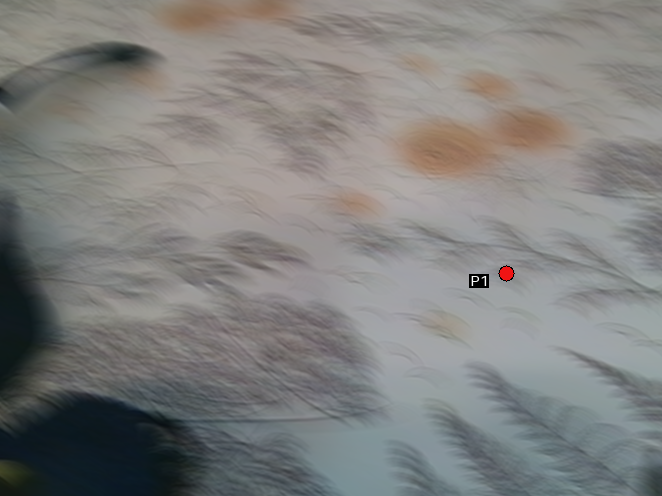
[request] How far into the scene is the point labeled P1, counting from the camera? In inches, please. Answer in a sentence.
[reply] It's about 8.8 inches away.
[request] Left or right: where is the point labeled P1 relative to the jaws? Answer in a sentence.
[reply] That's right.
